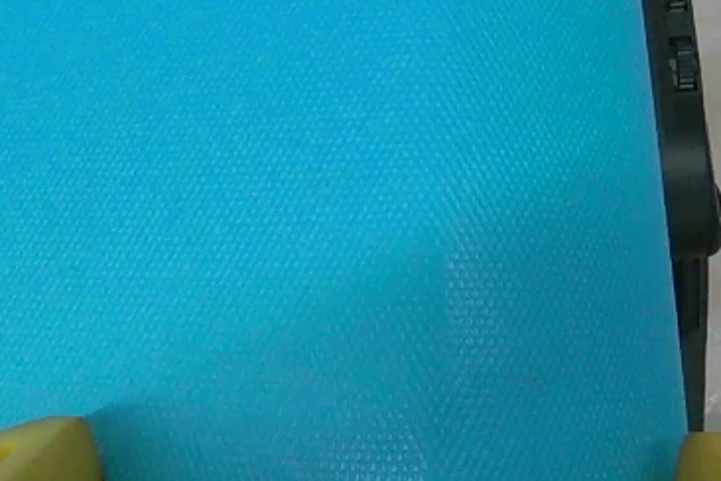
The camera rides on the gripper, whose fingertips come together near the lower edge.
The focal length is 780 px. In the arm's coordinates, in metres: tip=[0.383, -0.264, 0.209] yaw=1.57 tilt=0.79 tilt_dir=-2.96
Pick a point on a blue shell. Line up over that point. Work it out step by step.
Blue shell: at (259, 101)
Going straight down, the gripper lands at: (394, 467)
Error right in the picture ≈ -0.019 m
Error up in the picture ≈ 0.050 m
Picture right, in the arm's axes = (cos(yaw), sin(yaw)) = (cos(1.57), sin(1.57)) = (0.001, 1.000)
Picture up, in the arm's axes = (-sin(yaw), cos(yaw)) = (-1.000, 0.001)
Move = error right · picture right + error up · picture up = -0.019 · (0.001, 1.000) + 0.050 · (-1.000, 0.001) = (-0.050, -0.019) m
New position = tip + move = (0.383, -0.264) + (-0.050, -0.019) = (0.333, -0.283) m
Distance to move = √((-0.050)² + (-0.019)²) = 0.053 m
Lined up before moving (within 0.02 m)? 0.053 ≥ 0.02, so no
